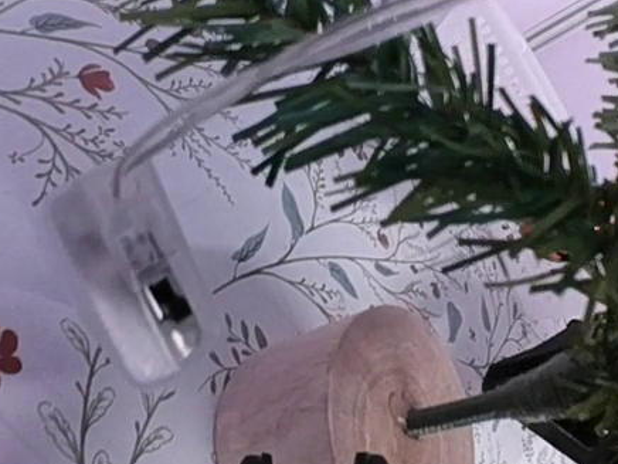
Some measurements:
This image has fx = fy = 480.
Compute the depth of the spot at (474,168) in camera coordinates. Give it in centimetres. 8.1 cm.
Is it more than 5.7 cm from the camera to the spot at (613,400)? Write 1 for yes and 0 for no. 1
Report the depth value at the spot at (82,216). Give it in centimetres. 13.9 cm.
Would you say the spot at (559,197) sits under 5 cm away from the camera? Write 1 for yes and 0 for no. 0
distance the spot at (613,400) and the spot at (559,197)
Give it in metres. 0.051 m.
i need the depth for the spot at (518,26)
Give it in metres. 0.683 m.
